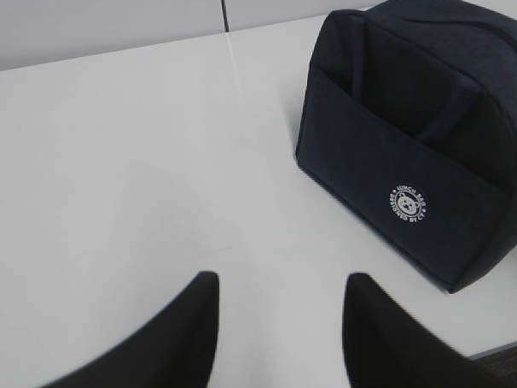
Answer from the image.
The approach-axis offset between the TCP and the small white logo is 22.3 centimetres.
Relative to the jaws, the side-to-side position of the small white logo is 10.9 centimetres right.
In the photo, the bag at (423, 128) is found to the right of the gripper.
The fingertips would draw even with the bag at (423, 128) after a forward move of 20.8 centimetres.
